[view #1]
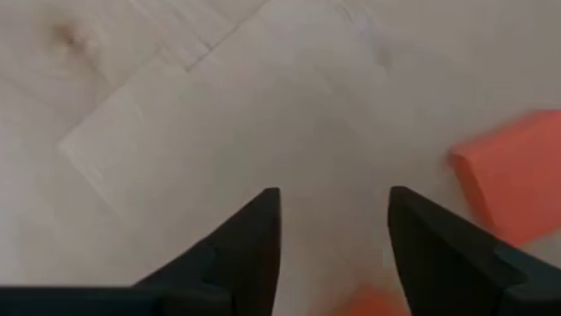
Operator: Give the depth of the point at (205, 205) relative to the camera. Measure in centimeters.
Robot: Approx. 12.5 cm.
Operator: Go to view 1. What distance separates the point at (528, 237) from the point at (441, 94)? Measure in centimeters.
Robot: Approx. 4.6 cm.
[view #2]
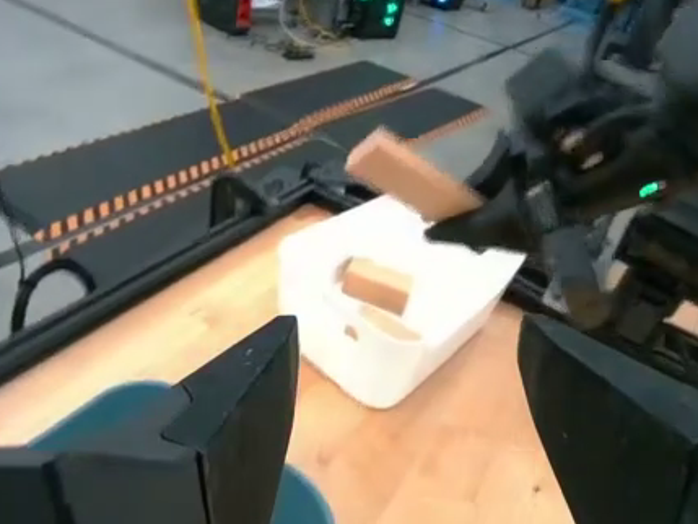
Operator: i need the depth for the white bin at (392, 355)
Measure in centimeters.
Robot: Approx. 35.4 cm.
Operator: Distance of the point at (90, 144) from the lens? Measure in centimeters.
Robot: Approx. 217.5 cm.
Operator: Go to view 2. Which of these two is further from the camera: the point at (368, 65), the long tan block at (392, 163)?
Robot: The point at (368, 65).
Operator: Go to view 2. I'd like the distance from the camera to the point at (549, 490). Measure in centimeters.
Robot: Approx. 36.7 cm.
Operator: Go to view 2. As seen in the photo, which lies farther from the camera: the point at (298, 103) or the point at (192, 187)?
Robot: The point at (298, 103).
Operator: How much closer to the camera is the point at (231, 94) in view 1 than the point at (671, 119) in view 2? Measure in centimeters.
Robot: 13.5 cm.
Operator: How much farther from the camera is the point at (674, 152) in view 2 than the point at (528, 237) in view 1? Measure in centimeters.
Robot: 15.9 cm.
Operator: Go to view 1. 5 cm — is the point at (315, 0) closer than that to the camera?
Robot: No.
